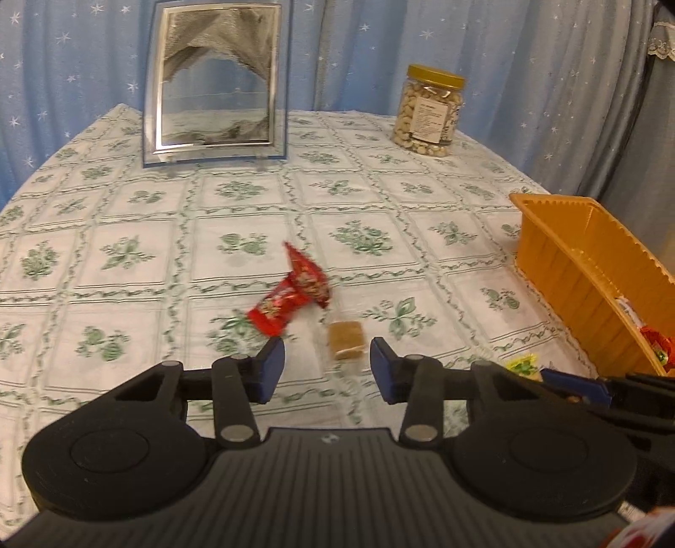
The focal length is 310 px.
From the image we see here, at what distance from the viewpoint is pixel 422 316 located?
213 millimetres

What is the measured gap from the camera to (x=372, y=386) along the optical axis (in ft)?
0.555

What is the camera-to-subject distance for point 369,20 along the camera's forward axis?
544 millimetres

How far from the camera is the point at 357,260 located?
0.814 feet

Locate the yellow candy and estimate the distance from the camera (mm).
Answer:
(523, 365), 166 mm

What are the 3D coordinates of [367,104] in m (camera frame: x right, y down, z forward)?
(0.090, -0.381, 0.669)

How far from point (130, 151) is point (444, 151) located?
0.474 metres

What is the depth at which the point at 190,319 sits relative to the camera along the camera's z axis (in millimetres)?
185

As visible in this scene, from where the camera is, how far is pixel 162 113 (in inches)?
11.37

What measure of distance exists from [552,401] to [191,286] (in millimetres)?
211

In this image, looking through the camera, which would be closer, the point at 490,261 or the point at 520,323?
the point at 520,323

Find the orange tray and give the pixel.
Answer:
(591,270)

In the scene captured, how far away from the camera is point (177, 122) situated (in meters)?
0.299

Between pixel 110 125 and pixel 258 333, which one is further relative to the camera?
pixel 110 125

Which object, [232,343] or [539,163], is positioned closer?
[232,343]

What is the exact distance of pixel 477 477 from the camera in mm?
43

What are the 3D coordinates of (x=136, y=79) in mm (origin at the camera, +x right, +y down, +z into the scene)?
(-388, -377, 466)

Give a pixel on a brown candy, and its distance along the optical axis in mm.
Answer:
(346, 340), 180 mm

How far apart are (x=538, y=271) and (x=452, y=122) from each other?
0.294m

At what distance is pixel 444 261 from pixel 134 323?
0.803 feet
